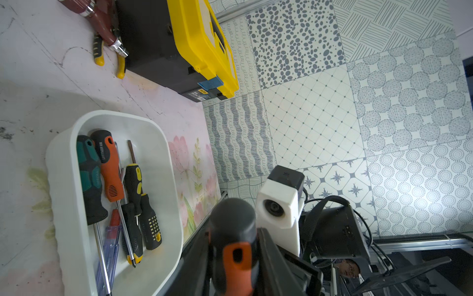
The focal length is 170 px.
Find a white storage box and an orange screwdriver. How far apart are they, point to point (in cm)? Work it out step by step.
White storage box: pixel (142, 281), depth ≈ 25.6 cm
Orange screwdriver: pixel (106, 148), depth ≈ 24.4 cm
Difference across the image ≈ 19.8 cm
Depth difference = 25.6 − 24.4 = 1.2 cm
Straight-line distance = √(difference across the image² + depth difference²) = √(19.8² + 1.2²) = 19.8 cm
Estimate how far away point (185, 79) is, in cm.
43.9
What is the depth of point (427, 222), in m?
0.628
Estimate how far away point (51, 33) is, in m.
0.232
